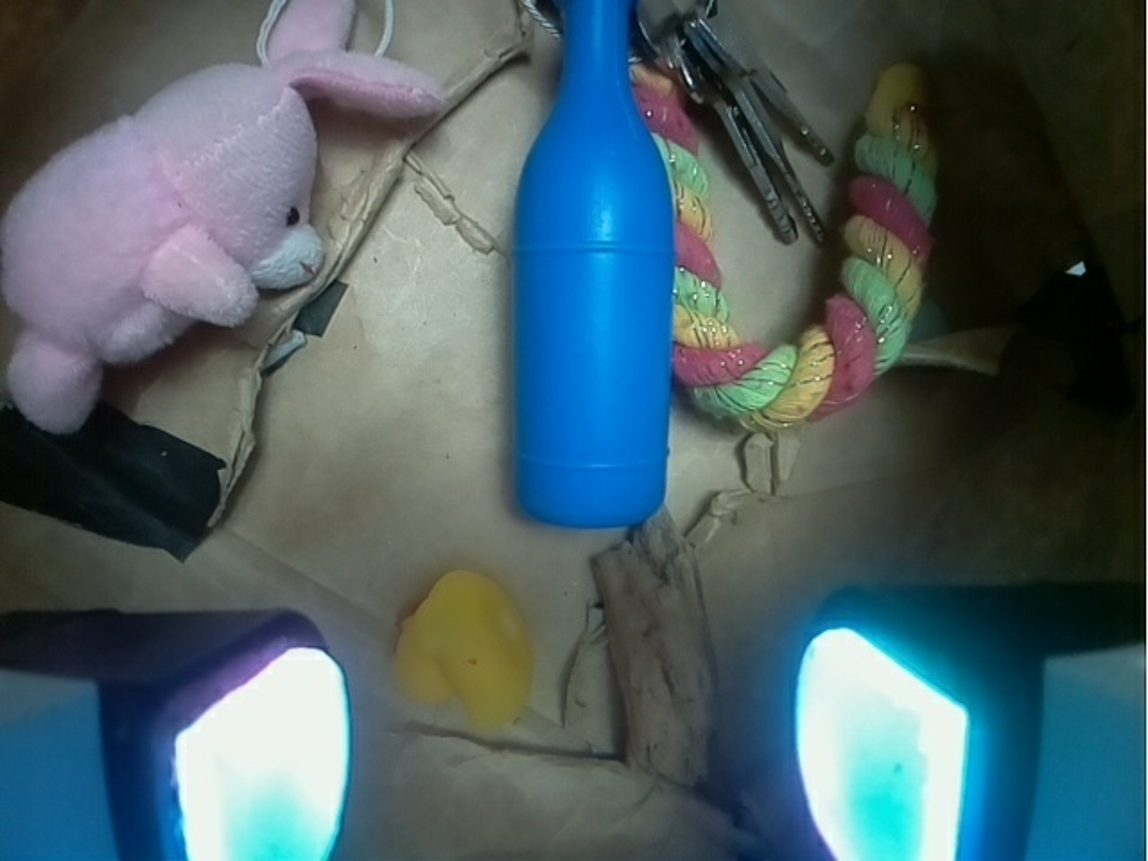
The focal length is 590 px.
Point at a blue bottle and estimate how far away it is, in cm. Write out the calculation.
Location: (596, 205)
Endpoints: (513, 263), (671, 263)
Span in the image = 671 - 513 = 158 px
Real span ≈ 3.1 cm
Distance = focal length · real span / span in the image = 590 · 3.1 / 158 = 11.6 cm
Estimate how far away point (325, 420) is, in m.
0.14
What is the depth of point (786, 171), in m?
0.13
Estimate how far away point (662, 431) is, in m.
0.12
